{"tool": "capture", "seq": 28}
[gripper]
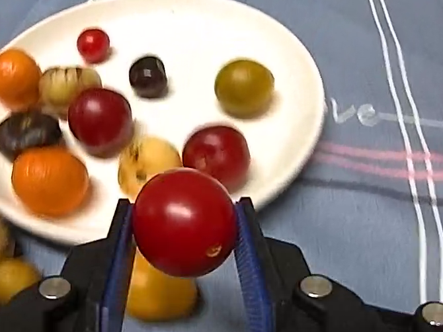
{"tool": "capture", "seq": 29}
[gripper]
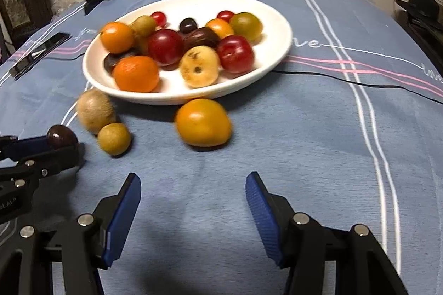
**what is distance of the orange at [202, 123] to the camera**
152 millimeters.

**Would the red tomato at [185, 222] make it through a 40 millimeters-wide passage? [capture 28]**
Yes.

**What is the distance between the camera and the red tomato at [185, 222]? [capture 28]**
104 millimeters.

